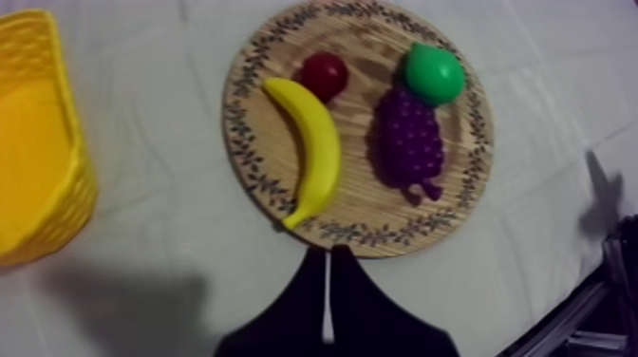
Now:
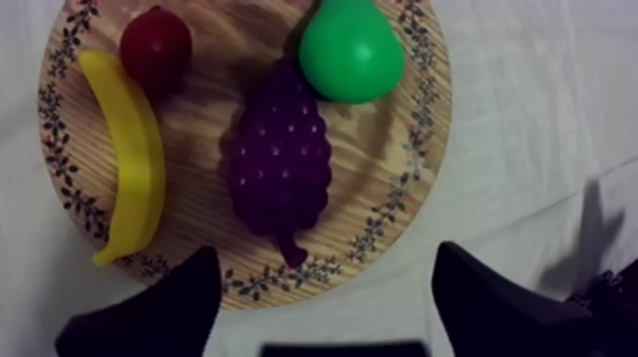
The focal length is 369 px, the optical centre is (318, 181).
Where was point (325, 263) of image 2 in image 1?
[445, 212]
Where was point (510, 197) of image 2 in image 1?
[539, 165]
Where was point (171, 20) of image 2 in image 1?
[336, 56]
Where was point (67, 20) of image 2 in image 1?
[245, 61]
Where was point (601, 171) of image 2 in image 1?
[592, 144]
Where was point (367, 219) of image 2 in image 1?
[463, 179]
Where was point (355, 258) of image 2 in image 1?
[462, 206]
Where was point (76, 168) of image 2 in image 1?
[261, 159]
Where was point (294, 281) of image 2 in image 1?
[429, 227]
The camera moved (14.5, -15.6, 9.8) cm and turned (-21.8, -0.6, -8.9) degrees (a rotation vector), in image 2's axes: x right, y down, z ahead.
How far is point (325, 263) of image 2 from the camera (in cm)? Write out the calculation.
In image 1: (445, 212)
Lens distortion: small
With the camera's turn undone = (445, 212) rotated by (21.8, 0.6, 8.9) degrees = (458, 90)
Parallax in y = 90 − 263 = -173 px
Pixels from centre = 90 − 181 = -91 px
Depth = (focal length × move down − pixels from centre × move ahead) ÷ parallax = (369 × (-15.6) − (-91) × 9.8) ÷ (-173) = (-5756.4 − (-891.8)) ÷ (-173) = -4864.6 ÷ (-173) = 28.1 cm
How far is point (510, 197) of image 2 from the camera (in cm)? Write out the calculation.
In image 1: (539, 165)
Lens distortion: too large to triangulate
Depth by eye ≈ 31.9 cm
